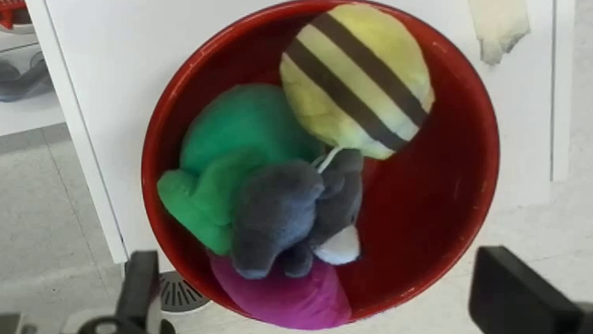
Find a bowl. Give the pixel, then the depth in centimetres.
(439, 186), 29.5 centimeters
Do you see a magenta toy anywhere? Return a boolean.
True
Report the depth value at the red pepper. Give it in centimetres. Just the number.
Not found.
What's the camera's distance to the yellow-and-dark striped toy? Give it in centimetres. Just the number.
20.5
